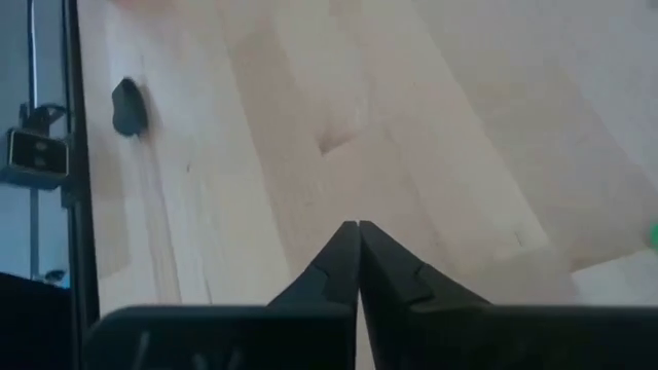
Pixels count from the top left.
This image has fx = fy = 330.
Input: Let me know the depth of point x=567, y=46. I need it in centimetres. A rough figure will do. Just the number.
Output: 18
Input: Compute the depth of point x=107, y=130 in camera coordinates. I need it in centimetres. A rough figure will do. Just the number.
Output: 33
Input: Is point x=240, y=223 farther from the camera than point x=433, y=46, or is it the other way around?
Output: point x=240, y=223
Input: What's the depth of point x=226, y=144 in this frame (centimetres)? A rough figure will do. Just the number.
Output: 26
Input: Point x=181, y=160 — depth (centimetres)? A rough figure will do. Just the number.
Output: 28
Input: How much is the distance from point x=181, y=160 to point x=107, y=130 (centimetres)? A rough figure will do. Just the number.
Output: 12
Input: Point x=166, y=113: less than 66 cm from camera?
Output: yes
